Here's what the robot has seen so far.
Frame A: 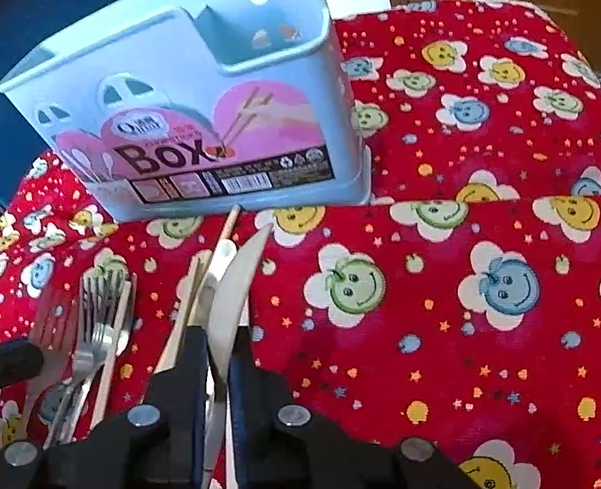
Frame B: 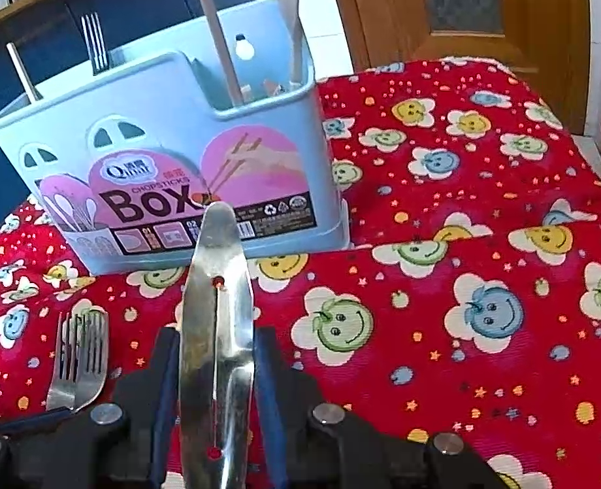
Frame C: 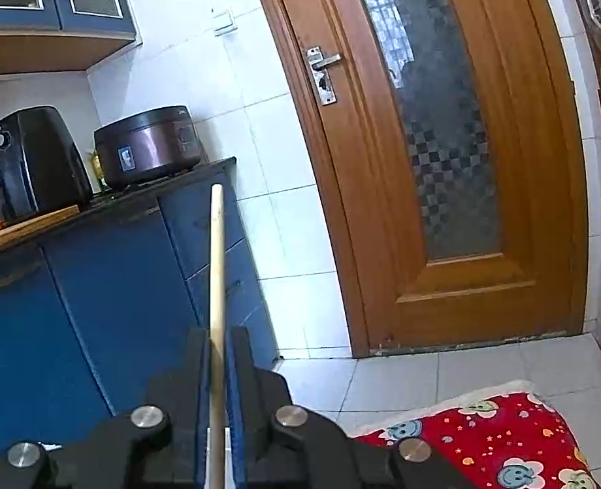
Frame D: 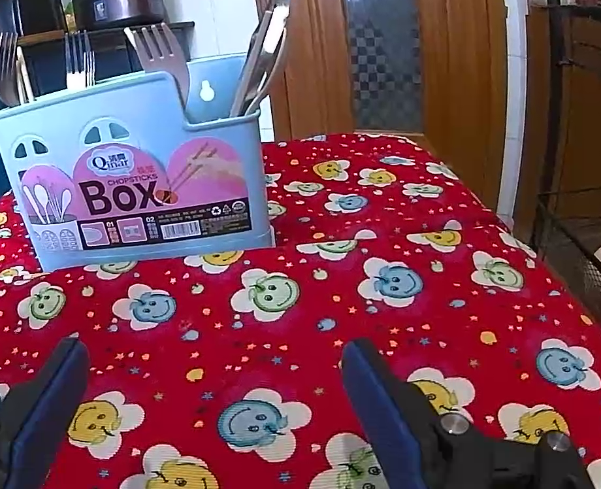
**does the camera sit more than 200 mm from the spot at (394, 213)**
Yes

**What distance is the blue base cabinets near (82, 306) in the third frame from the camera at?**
Roughly 704 mm

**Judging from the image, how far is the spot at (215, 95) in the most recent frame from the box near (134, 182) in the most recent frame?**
Roughly 93 mm

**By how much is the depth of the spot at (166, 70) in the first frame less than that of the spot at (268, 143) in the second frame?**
26 mm

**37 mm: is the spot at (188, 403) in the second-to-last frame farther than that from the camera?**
Yes

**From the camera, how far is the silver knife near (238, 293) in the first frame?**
Roughly 108 mm

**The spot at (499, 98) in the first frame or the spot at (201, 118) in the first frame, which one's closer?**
The spot at (201, 118) in the first frame

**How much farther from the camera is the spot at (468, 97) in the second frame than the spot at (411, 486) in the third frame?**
257 mm

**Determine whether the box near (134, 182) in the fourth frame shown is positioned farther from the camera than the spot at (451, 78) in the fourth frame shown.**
No

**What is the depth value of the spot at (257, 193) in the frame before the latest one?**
Roughly 1343 mm

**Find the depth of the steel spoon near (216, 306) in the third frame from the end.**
Roughly 124 mm

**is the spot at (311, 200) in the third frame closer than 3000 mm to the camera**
Yes

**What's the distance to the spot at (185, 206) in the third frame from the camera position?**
Roughly 1072 mm

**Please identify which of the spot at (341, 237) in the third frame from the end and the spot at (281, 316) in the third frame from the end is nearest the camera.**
The spot at (281, 316) in the third frame from the end

